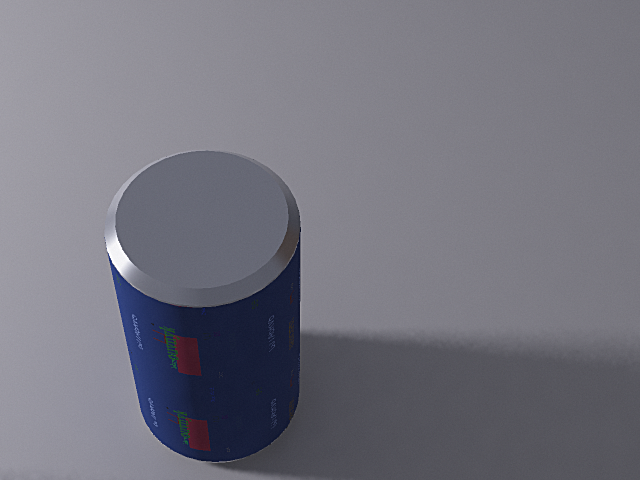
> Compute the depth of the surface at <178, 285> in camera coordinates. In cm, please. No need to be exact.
around 40 centimetres
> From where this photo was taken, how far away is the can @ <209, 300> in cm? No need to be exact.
around 40 centimetres
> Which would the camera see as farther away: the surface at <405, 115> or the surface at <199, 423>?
the surface at <405, 115>
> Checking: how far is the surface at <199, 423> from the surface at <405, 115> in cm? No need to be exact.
around 21 centimetres
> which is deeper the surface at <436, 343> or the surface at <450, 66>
the surface at <450, 66>
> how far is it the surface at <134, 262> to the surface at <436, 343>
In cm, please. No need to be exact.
around 17 centimetres
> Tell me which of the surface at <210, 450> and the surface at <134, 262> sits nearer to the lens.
the surface at <134, 262>
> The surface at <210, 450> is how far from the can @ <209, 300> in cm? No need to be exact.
around 10 centimetres
